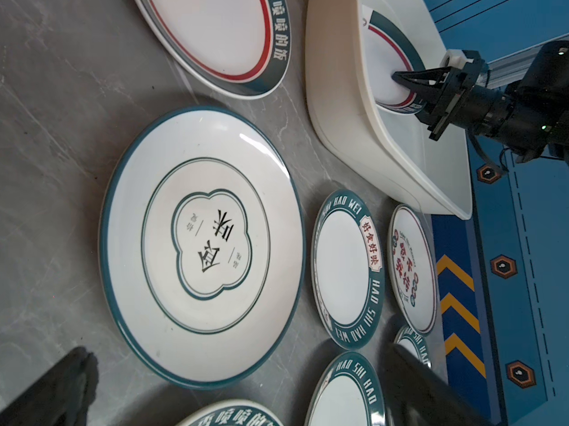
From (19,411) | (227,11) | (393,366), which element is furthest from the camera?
(227,11)

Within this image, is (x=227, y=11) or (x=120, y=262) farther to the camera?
(x=227, y=11)

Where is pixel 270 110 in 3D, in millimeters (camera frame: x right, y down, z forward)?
(-18, -107, 333)

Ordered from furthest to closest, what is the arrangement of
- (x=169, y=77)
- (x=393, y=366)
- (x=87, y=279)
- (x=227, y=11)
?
(x=227, y=11) > (x=169, y=77) > (x=87, y=279) > (x=393, y=366)

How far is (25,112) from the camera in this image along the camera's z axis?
0.15 meters

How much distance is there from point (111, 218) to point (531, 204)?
2.728ft

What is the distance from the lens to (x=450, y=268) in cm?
79.7

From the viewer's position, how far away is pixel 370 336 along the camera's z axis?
1.380 feet

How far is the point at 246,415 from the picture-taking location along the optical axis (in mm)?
243

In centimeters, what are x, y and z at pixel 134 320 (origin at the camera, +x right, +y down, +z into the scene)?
(-9.3, 6.2, 17.8)

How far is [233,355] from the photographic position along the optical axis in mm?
244

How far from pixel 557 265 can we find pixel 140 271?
802 mm

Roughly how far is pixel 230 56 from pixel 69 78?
6.13 inches

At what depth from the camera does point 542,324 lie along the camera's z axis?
2.290ft

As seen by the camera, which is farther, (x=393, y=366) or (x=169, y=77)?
(x=169, y=77)

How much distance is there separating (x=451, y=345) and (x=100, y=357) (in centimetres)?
79.8

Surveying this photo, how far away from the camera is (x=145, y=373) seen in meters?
0.20

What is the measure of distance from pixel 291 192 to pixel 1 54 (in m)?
0.24

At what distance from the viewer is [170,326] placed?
8.20 inches

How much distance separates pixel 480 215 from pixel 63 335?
0.84 meters

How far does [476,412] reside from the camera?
0.257 ft

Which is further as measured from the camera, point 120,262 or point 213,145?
point 213,145

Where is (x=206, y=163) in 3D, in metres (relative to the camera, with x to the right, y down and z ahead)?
(-0.068, -0.040, 0.250)
